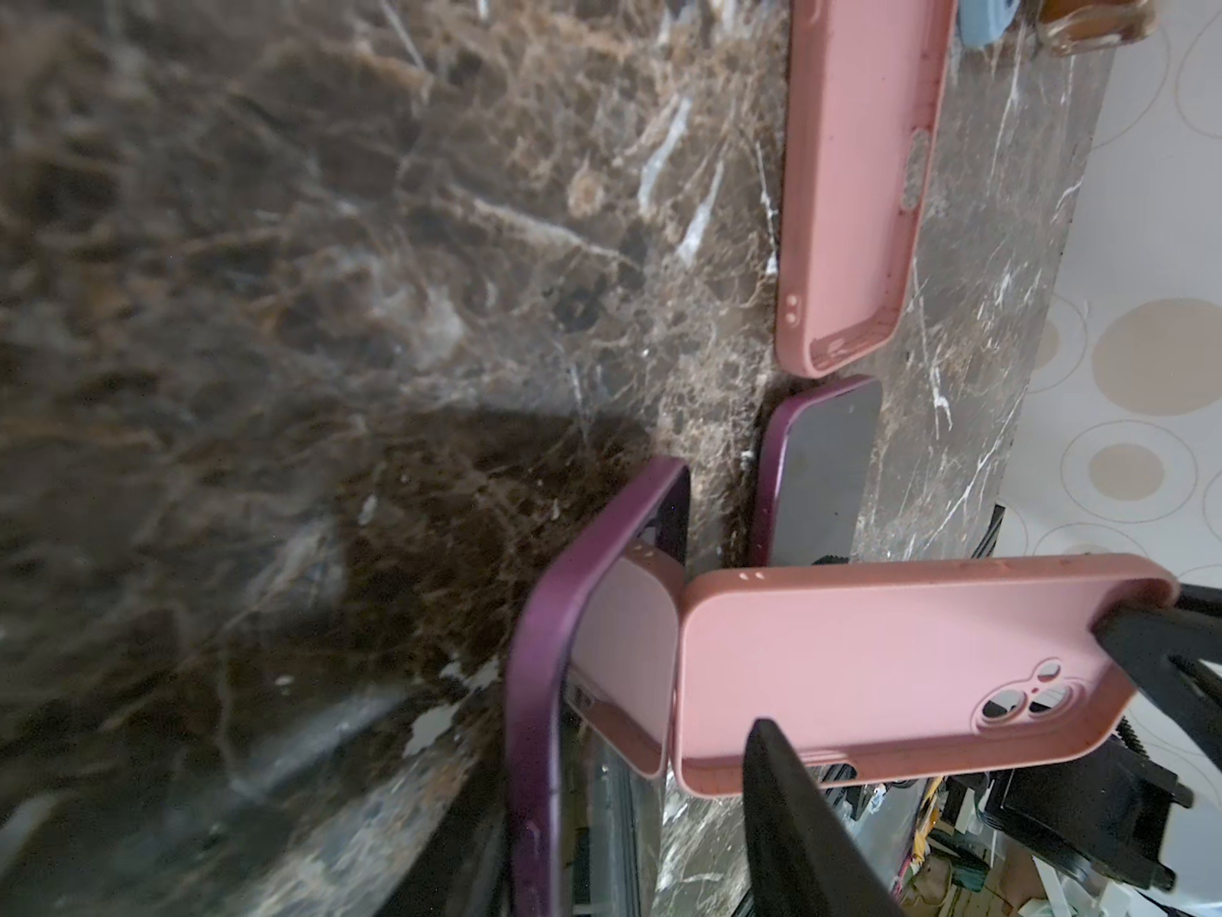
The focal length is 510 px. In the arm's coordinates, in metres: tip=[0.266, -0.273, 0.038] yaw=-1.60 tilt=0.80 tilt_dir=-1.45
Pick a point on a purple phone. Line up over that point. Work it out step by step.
Purple phone: at (532, 766)
Spot straight below the gripper: (536, 670)
Offset right in the picture ~ -0.022 m
Offset up in the picture ~ 0.017 m (measured in the arm's xy plane; from this camera angle, the point appears below the landing spot)
Picture right, in the arm's axes = (cos(yaw), sin(yaw)) = (cos(-1.60), sin(-1.60)) = (-0.029, -1.000)
Picture up, in the arm's axes = (-sin(yaw), cos(yaw)) = (1.000, -0.029)
Move = offset right * picture right + offset up * picture up = -0.022 * (-0.029, -1.000) + 0.017 * (1.000, -0.029) = (0.018, 0.022) m
Target = tip + move = (0.266, -0.273) + (0.018, 0.022) = (0.284, -0.251) m
Distance to move = sqrt(0.018**2 + 0.022**2) = 0.028 m
Lined up before moving (within 0.02 m)? 0.028 >= 0.02, so no
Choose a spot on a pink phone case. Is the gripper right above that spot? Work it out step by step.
Pink phone case: at (868, 49)
Spot straight below the gripper: (536, 670)
Offset right in the picture ~ 0.118 m
Offset up in the picture ~ 0.131 m
Picture right, in the arm's axes = (cos(yaw), sin(yaw)) = (cos(-1.60), sin(-1.60)) = (-0.029, -1.000)
Picture up, in the arm's axes = (-sin(yaw), cos(yaw)) = (1.000, -0.029)
Move = offset right * picture right + offset up * picture up = 0.118 * (-0.029, -1.000) + 0.131 * (1.000, -0.029) = (0.128, -0.122) m
Target = tip + move = (0.266, -0.273) + (0.128, -0.122) = (0.394, -0.395) m
Distance to move = sqrt(0.128**2 + (-0.122)**2) = 0.177 m
Lined up (within 0.02 m)? 0.177 >= 0.02, so no
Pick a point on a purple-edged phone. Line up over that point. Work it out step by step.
Purple-edged phone: at (822, 425)
Spot straight below the gripper: (536, 670)
Offset right in the picture ~ 0.104 m
Offset up in the picture ~ 0.033 m
Picture right, in the arm's axes = (cos(yaw), sin(yaw)) = (cos(-1.60), sin(-1.60)) = (-0.029, -1.000)
Picture up, in the arm's axes = (-sin(yaw), cos(yaw)) = (1.000, -0.029)
Move = offset right * picture right + offset up * picture up = 0.104 * (-0.029, -1.000) + 0.033 * (1.000, -0.029) = (0.030, -0.105) m
Target = tip + move = (0.266, -0.273) + (0.030, -0.105) = (0.296, -0.378) m
Distance to move = sqrt(0.030**2 + (-0.105)**2) = 0.109 m
Lined up before moving (within 0.02 m)? 0.109 >= 0.02, so no
